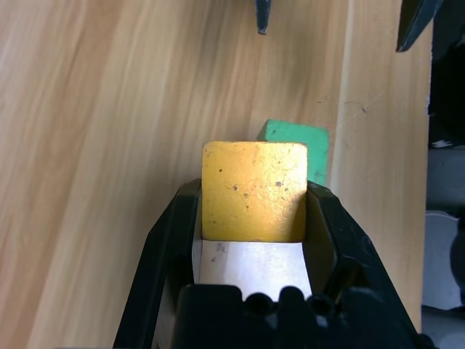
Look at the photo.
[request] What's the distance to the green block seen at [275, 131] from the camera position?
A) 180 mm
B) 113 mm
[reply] A)
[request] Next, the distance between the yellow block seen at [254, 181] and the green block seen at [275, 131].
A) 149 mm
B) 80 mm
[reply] B)
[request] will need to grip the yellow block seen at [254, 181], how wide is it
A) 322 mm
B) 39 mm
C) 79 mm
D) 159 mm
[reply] B)
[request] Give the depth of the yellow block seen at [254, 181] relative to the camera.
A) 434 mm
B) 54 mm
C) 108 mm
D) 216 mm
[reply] C)
